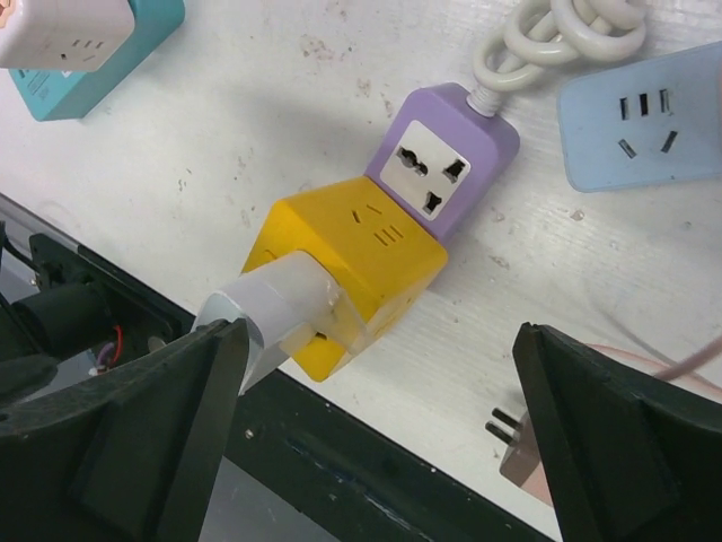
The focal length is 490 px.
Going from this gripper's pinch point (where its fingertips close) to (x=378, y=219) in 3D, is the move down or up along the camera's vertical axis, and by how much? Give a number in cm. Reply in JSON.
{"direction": "up", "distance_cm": 4.0}

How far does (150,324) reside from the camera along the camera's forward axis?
43.1 cm

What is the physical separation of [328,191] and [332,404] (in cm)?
19.8

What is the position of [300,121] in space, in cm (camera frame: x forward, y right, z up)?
(28.1, -3.4, 8.5)

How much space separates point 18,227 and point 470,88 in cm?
49.1

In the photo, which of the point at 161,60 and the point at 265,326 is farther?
the point at 161,60

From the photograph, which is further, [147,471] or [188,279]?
[188,279]

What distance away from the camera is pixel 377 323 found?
19.9cm

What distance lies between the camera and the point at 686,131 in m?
0.160

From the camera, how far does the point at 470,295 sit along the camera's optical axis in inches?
10.31

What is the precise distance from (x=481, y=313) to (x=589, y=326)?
5.5 cm

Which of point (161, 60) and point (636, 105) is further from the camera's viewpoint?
point (161, 60)

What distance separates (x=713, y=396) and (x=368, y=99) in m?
0.218

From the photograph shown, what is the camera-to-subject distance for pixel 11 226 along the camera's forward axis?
51.7 centimetres

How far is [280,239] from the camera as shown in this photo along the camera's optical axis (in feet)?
0.639

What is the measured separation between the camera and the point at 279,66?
275 millimetres

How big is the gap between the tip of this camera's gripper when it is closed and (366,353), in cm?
17.3

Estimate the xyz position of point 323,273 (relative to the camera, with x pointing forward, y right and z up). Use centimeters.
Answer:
(18.2, -1.4, -0.1)

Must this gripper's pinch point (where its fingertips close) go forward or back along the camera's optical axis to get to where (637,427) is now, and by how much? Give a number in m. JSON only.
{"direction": "back", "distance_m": 0.073}

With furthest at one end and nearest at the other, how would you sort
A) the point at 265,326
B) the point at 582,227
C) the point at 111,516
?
the point at 582,227 > the point at 265,326 > the point at 111,516

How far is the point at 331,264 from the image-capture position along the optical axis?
0.185m

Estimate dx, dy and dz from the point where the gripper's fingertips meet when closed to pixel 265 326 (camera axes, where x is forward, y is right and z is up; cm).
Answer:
(0.9, -3.6, 0.0)

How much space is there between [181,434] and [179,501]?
1.4 cm

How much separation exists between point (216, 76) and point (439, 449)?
0.273 m

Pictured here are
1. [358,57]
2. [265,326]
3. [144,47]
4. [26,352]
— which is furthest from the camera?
[26,352]

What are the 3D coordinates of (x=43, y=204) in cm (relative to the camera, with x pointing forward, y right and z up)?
(47.5, -29.8, 6.2)

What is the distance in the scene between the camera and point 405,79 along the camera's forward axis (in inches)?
9.40
